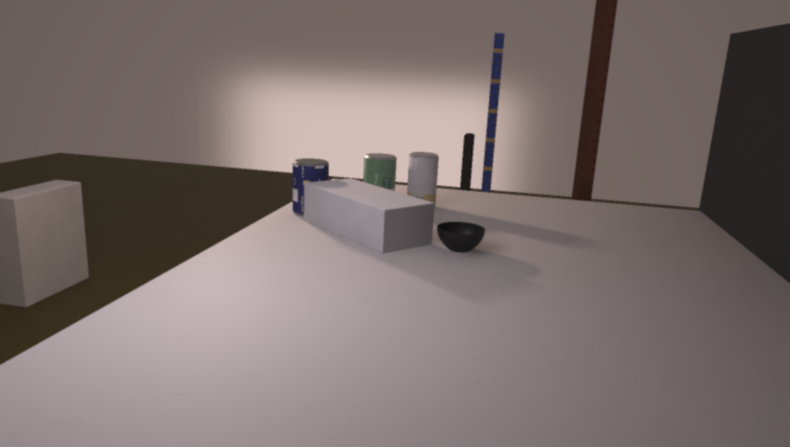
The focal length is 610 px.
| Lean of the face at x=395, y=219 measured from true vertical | 0° |
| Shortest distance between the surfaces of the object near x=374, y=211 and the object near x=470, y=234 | 0.5 in |
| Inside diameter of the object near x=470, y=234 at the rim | 3.2 in |
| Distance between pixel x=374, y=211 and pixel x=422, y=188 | 12.6 in |
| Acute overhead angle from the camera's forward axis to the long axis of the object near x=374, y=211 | 40° |
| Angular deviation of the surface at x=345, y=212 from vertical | 0° |
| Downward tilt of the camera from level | 15° |
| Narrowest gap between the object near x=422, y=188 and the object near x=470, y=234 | 9.6 in |
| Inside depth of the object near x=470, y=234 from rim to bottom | 1.5 in |
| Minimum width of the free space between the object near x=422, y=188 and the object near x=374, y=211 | 5.7 in |
